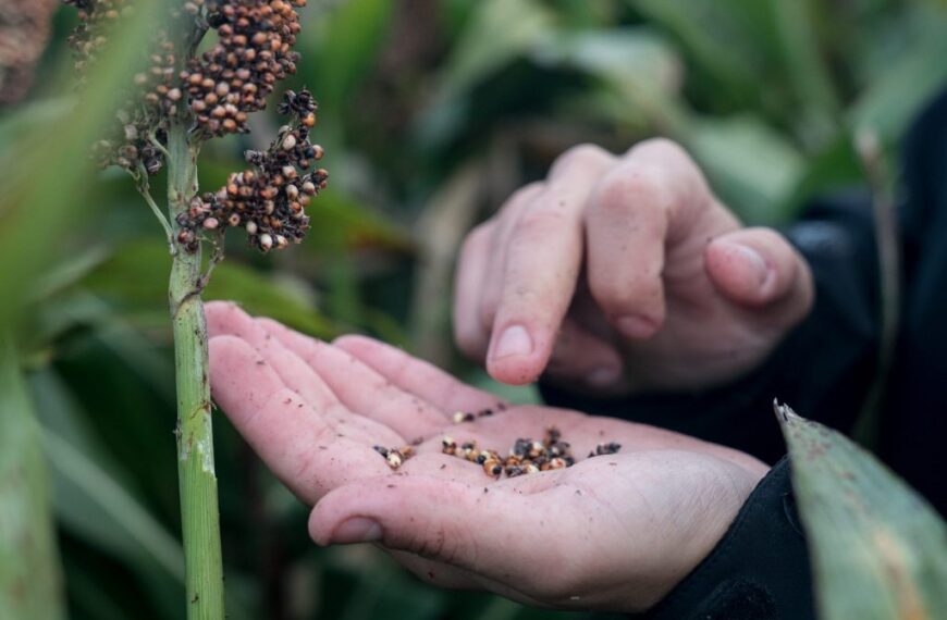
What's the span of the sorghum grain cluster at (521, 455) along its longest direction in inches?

About 2.3 inches

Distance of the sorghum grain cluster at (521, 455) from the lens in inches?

About 21.6 inches

